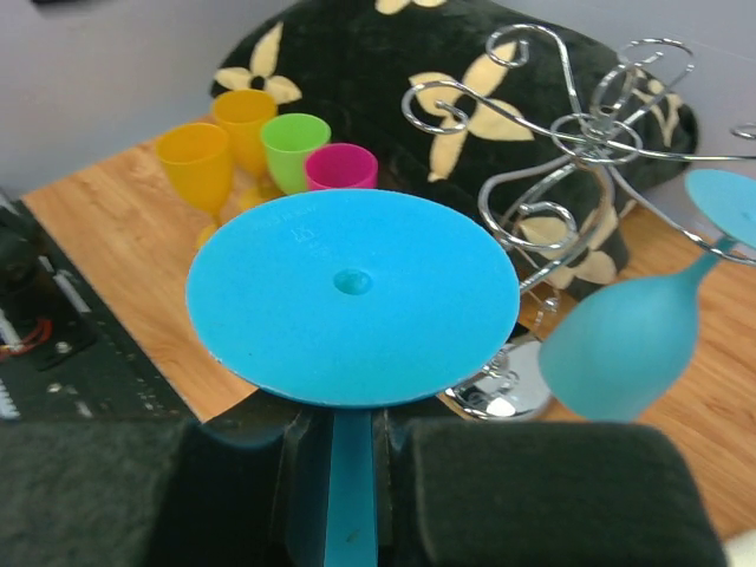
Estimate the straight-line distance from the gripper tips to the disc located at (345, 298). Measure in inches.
2.0 in

